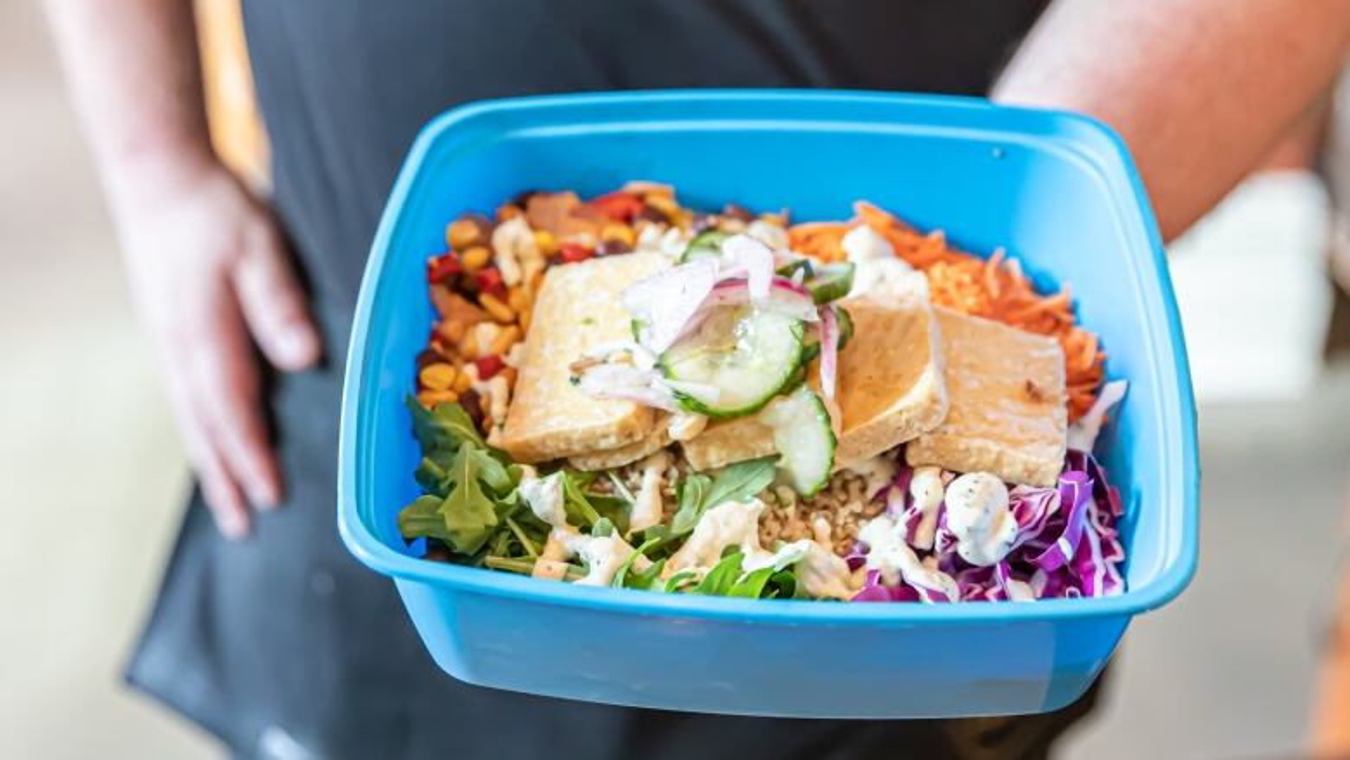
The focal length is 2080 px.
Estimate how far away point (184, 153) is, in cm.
72.9
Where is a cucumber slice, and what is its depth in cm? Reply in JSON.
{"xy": [736, 359], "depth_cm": 51.6}
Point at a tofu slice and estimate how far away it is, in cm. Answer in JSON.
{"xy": [864, 383], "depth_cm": 53.4}
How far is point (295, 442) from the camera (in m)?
0.746
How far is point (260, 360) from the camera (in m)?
0.753
